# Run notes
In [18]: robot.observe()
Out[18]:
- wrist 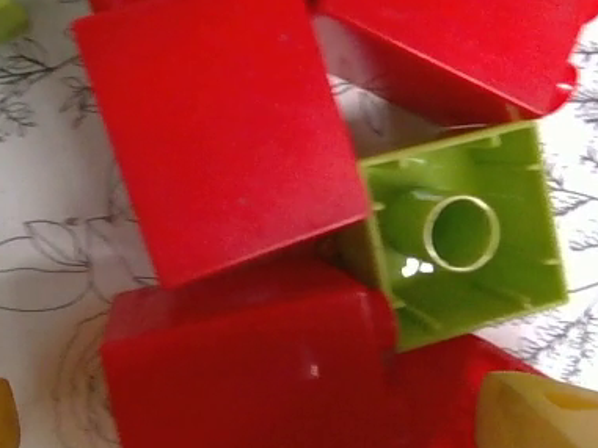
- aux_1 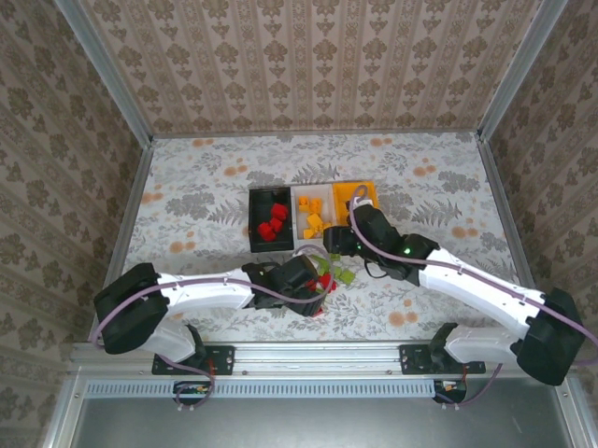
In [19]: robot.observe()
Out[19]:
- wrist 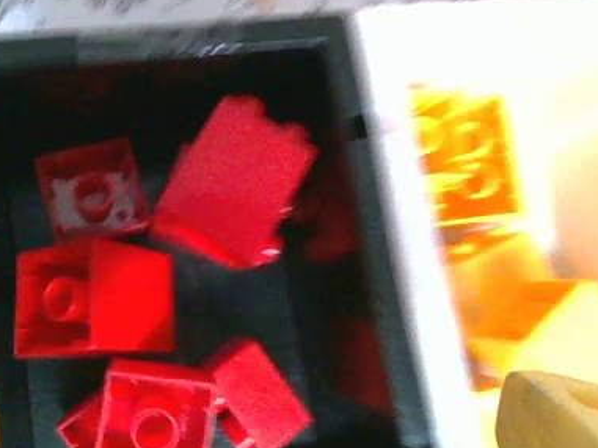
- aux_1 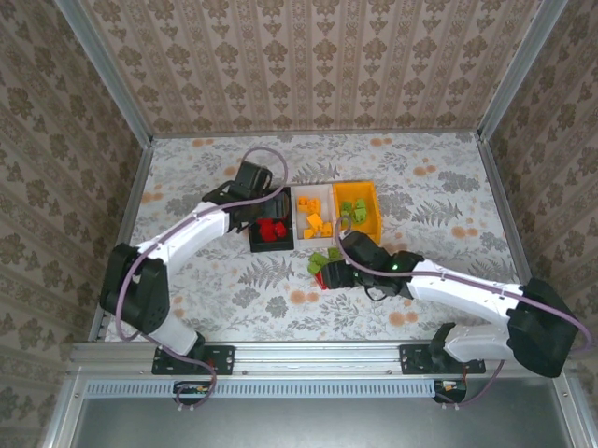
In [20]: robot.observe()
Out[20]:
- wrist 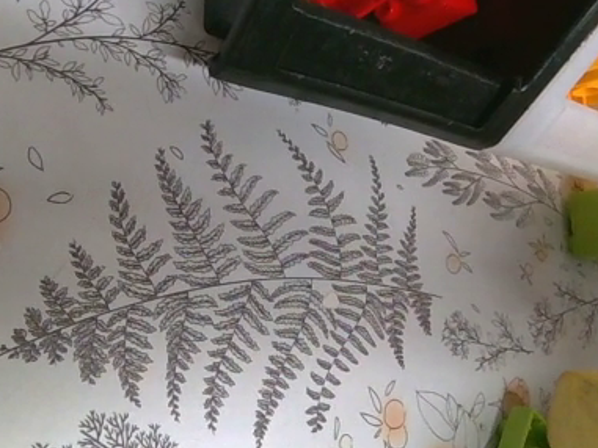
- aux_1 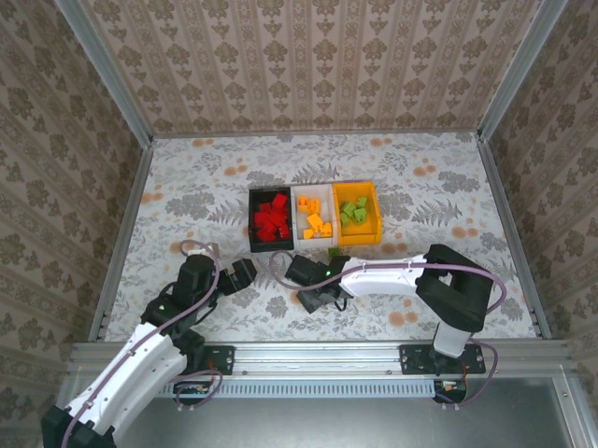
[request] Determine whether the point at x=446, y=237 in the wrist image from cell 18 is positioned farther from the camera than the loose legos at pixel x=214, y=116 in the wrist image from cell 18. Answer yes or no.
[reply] Yes
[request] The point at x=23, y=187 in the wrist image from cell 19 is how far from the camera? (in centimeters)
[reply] 21.2
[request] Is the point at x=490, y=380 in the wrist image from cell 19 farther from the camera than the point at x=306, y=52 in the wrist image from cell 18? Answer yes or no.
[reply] Yes
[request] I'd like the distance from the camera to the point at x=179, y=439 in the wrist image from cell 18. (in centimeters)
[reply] 8.5
